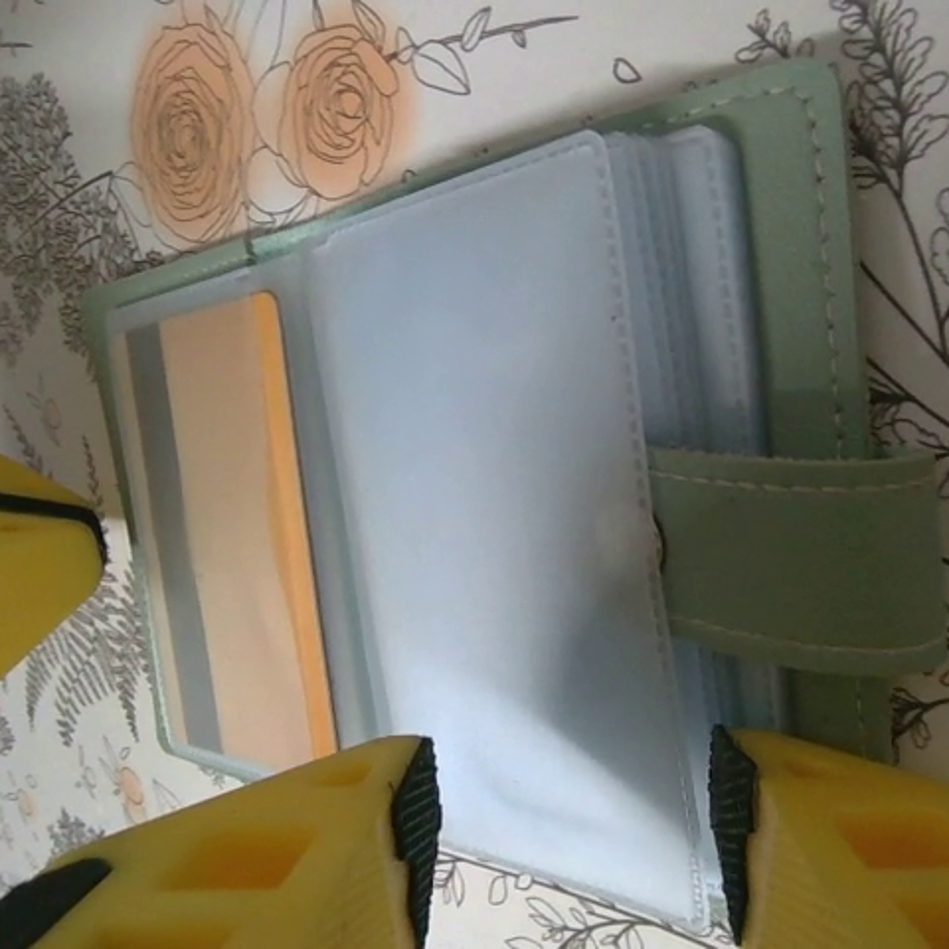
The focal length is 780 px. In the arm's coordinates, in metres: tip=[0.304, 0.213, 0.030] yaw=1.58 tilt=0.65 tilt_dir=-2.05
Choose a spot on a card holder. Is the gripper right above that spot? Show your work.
Card holder: at (807, 240)
Spot straight below the gripper: (594, 752)
Gap right in the image ≈ 0.024 m
Gap up in the image ≈ 0.061 m
Image right, in the arm's axes = (cos(yaw), sin(yaw)) = (cos(1.58), sin(1.58)) = (-0.009, 1.000)
Image up, in the arm's axes = (-sin(yaw), cos(yaw)) = (-1.000, -0.009)
Move = gap right × image right + gap up × image up = 0.024 × (-0.009, 1.000) + 0.061 × (-1.000, -0.009) = (-0.061, 0.023) m
New position = tip + move = (0.304, 0.213) + (-0.061, 0.023) = (0.243, 0.236) m
Distance to move = √((-0.061)² + 0.023²) = 0.065 m
Lined up (within 0.02 m)? 0.065 ≥ 0.02, so no
